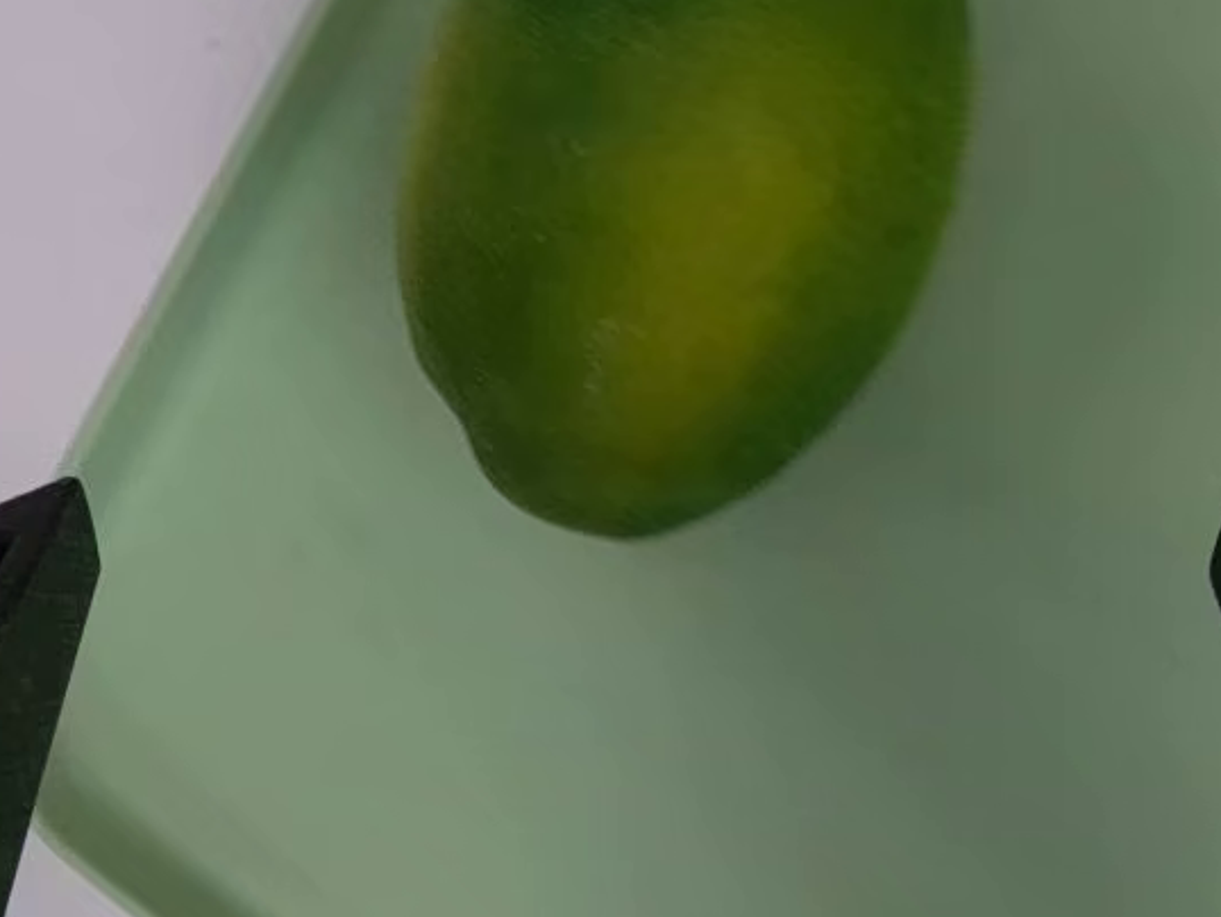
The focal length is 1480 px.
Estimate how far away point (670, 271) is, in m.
0.158
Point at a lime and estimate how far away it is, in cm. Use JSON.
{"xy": [684, 160], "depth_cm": 15.3}
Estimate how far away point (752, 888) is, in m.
0.224
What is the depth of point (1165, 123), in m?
0.195
